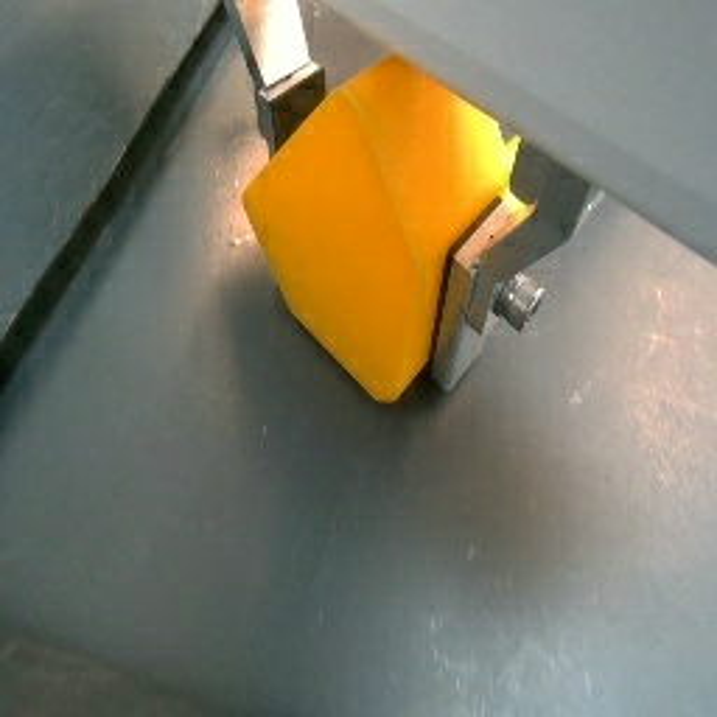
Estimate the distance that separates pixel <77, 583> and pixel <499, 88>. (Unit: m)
0.127
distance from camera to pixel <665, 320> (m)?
0.150
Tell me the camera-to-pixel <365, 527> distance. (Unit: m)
0.118
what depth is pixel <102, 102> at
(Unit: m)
0.168
